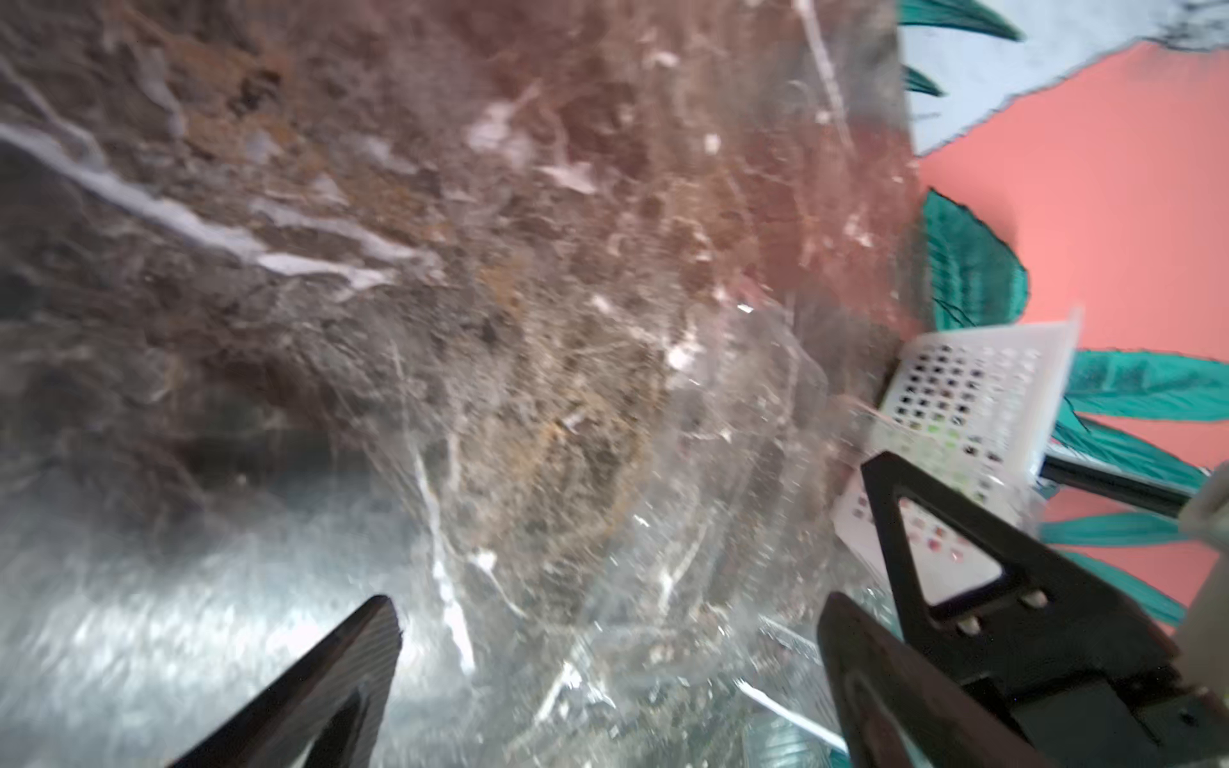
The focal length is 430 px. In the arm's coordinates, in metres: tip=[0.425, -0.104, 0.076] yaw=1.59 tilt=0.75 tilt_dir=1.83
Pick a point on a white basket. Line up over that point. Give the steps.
White basket: pixel (979, 382)
Going straight down, the gripper lands at: (473, 492)
Gap right in the image ≈ 0.388 m
Gap up in the image ≈ -0.033 m (measured parallel to the ground, though from here the point appears above the landing spot)
Image right, in the arm's axes = (cos(yaw), sin(yaw)) = (cos(1.59), sin(1.59)) = (-0.019, 1.000)
Image up, in the arm's axes = (-sin(yaw), cos(yaw)) = (-1.000, -0.019)
Move = gap right × image right + gap up × image up = 0.388 × (-0.019, 1.000) + (-0.033) × (-1.000, -0.019) = (0.026, 0.389) m
New position = tip + move = (0.425, -0.104) + (0.026, 0.389) = (0.451, 0.285) m
Distance to move = √(0.026² + 0.389²) = 0.390 m
Lined up to begin with (within 0.02 m)? 0.390 ≥ 0.02, so no
